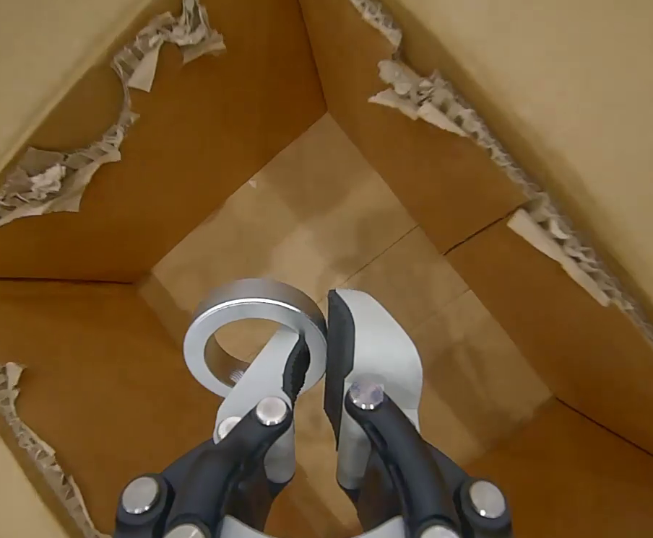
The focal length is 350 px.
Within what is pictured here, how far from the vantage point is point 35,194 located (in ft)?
0.528

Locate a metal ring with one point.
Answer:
(258, 300)

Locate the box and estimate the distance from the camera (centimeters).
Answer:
(219, 156), 23.9 centimeters

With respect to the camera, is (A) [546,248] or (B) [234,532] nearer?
(B) [234,532]

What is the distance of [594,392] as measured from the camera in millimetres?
181

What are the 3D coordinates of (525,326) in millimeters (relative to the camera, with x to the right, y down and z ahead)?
(123, 37, 210)

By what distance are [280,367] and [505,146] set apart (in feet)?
0.341

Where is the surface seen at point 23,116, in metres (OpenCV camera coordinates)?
(-0.121, -0.061, 0.139)

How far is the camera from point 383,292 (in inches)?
10.89

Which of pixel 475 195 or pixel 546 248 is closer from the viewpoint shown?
pixel 546 248

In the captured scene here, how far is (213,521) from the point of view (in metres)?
0.058

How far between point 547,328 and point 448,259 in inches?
3.59

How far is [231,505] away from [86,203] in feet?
0.611

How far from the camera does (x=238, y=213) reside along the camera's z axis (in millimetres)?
297

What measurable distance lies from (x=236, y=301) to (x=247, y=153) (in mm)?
175

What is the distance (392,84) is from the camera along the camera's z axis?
0.140 metres

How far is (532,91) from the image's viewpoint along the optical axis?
0.109m

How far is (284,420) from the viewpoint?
0.082 metres

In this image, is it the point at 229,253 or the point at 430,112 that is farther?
the point at 229,253
